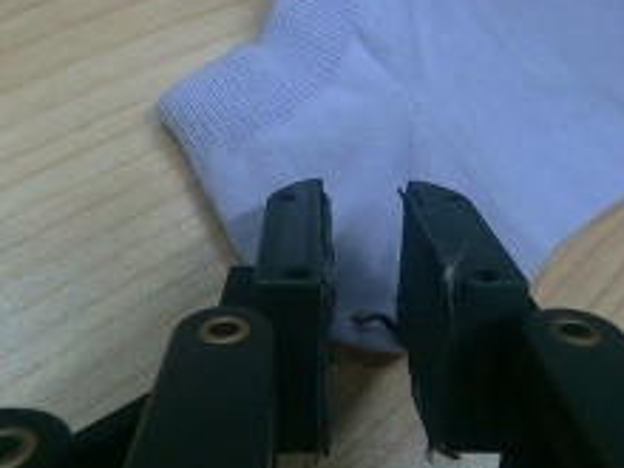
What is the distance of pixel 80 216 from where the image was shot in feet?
0.362

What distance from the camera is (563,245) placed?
128mm

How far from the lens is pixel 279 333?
7.3cm

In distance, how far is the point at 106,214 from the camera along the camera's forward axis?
0.111 m

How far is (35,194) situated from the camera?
0.362 feet

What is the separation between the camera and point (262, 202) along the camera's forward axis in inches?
4.46

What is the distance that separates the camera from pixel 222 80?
11.8cm

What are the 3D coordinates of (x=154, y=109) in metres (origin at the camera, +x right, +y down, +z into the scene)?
(-0.032, -0.025, 0.123)

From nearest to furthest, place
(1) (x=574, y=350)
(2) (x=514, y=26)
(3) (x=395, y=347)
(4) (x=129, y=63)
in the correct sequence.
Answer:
(1) (x=574, y=350) < (3) (x=395, y=347) < (4) (x=129, y=63) < (2) (x=514, y=26)

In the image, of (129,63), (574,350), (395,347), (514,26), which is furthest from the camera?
(514,26)

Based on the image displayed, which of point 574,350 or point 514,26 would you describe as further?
point 514,26

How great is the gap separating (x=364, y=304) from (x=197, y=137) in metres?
0.044

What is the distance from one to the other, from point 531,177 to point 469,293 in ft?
0.228

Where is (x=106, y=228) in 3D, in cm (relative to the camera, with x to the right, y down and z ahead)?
(-3.7, -0.1, 11.0)

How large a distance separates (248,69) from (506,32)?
0.068 m

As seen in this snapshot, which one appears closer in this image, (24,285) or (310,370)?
(310,370)

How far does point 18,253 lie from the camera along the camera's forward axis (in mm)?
105

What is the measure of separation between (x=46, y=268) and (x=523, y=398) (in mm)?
79

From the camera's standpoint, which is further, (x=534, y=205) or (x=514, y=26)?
(x=514, y=26)

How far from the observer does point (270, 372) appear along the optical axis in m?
0.063

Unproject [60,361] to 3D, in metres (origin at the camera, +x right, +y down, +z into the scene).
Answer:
(-0.040, 0.021, 0.099)
